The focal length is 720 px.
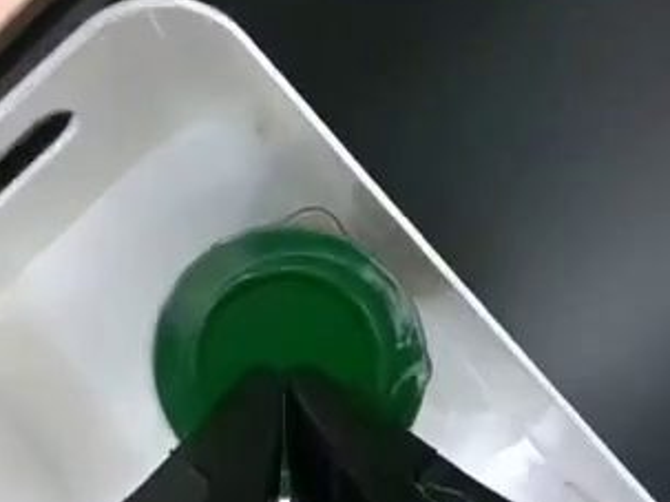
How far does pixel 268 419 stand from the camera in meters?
0.084

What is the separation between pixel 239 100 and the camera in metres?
0.215

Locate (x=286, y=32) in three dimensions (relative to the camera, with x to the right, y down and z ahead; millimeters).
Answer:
(-16, -69, 228)

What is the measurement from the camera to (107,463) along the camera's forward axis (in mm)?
225

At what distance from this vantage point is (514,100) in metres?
0.227

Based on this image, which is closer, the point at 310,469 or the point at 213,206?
the point at 310,469

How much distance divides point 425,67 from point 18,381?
0.164 meters

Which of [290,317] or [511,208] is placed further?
[511,208]

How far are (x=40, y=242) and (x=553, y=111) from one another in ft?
0.527

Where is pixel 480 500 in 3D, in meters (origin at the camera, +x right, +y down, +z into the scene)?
(0.013, 0.023, 0.067)

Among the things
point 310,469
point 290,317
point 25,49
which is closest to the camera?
point 310,469

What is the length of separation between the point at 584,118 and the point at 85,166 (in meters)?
0.147

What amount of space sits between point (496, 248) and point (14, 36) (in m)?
0.161

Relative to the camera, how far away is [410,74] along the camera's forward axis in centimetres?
22.7

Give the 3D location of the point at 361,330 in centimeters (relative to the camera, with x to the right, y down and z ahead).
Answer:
(0.4, 1.2, 11.2)

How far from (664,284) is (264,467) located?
0.188m

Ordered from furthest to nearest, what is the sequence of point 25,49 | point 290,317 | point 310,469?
point 25,49 > point 290,317 > point 310,469

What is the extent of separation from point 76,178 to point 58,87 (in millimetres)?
50

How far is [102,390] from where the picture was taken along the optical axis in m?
0.224

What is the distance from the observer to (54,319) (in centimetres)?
22.2

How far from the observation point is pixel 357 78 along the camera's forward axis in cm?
22.8

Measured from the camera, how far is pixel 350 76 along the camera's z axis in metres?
0.228

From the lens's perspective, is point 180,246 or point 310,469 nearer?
point 310,469
